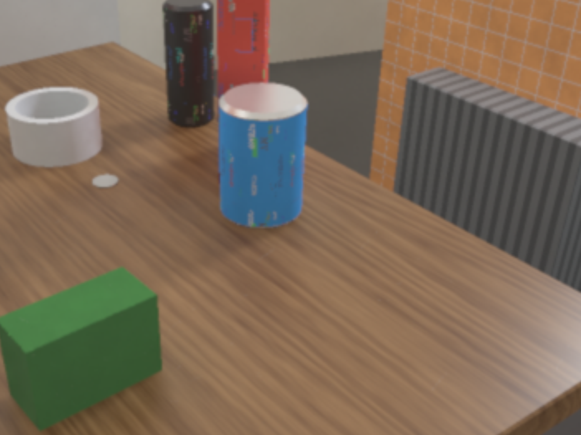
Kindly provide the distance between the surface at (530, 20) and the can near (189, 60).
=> Roughly 114.9 centimetres.
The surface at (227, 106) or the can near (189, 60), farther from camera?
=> The can near (189, 60), I'd say.
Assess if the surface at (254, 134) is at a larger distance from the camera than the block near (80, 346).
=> Yep
